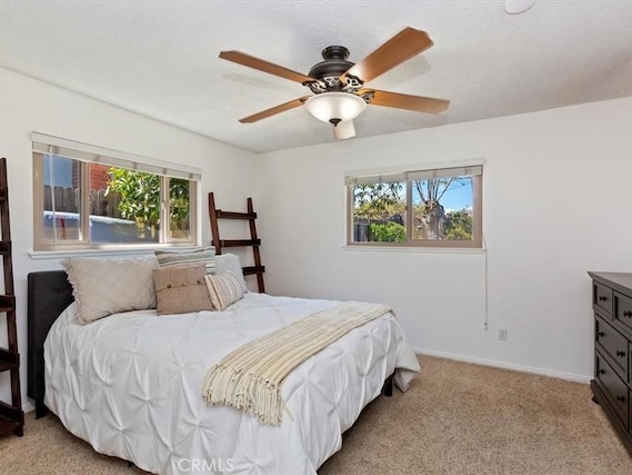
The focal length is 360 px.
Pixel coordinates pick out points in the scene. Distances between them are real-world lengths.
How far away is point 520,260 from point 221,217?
3.08m

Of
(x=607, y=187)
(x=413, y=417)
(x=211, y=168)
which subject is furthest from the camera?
(x=211, y=168)

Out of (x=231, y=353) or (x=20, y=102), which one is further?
(x=20, y=102)

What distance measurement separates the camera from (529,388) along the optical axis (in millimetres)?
2816

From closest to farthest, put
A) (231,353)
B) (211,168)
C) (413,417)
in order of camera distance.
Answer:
1. (231,353)
2. (413,417)
3. (211,168)

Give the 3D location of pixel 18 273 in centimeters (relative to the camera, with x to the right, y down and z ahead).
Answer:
(-202, 24, 255)

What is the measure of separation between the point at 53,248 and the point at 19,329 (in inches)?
24.0

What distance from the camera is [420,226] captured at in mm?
3791

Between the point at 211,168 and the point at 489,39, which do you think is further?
the point at 211,168

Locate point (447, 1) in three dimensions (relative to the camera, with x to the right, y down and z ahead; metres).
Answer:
(0.61, -1.10, 1.68)

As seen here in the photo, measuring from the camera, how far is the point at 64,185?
294 centimetres

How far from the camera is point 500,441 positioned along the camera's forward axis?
2116 mm

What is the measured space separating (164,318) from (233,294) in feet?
1.93

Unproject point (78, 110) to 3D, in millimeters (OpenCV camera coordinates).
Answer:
(-1828, -976, 2871)

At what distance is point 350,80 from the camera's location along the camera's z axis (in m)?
1.89

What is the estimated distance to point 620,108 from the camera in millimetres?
2786

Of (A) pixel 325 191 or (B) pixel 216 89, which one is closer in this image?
(B) pixel 216 89

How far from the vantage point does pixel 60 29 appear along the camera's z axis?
6.50 feet

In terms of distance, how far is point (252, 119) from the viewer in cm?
245

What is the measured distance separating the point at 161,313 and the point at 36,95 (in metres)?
1.77

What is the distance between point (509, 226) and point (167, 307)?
2925 millimetres

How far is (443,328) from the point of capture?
355 cm

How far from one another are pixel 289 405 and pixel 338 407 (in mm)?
396
